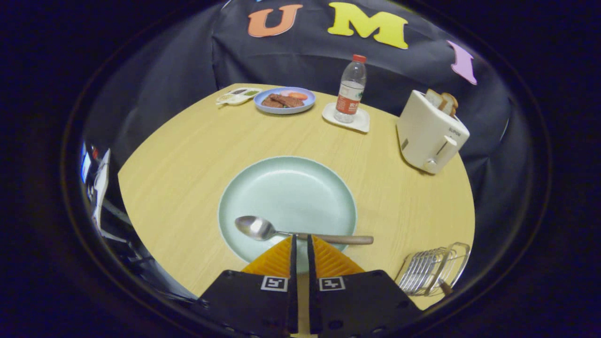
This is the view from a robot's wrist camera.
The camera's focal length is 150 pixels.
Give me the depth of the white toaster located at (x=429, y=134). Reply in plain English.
About 0.220 m from the camera.
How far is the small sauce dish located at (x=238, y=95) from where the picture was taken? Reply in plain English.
0.461 m from the camera.
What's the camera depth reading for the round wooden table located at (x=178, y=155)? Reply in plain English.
0.279 m.
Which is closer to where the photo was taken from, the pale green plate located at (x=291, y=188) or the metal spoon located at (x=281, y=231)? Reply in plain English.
Pretty sure it's the metal spoon.
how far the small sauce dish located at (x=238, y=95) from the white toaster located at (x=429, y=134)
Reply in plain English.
0.612 m or so.
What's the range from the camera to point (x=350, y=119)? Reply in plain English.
It's roughly 0.376 m from the lens.
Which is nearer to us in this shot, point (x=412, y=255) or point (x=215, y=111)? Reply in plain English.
The closer one is point (x=412, y=255).
